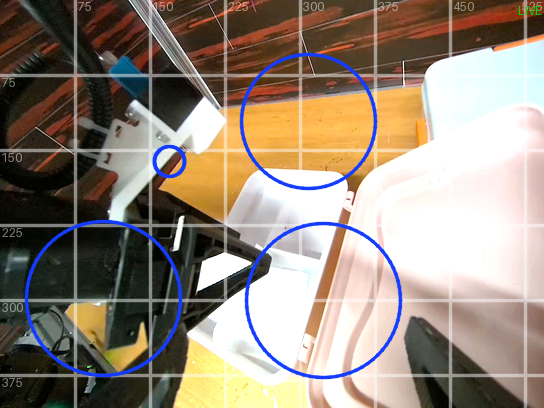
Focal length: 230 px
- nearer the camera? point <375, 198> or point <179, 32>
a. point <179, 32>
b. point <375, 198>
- b.
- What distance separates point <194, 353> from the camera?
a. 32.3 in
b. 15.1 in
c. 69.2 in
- b.
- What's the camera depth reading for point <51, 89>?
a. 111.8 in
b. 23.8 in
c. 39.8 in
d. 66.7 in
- b.
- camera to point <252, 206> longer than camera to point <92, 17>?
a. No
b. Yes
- a.
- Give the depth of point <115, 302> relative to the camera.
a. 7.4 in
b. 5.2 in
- b.
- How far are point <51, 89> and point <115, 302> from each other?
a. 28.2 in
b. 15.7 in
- a.
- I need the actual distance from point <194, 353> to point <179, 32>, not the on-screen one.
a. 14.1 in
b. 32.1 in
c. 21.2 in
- b.
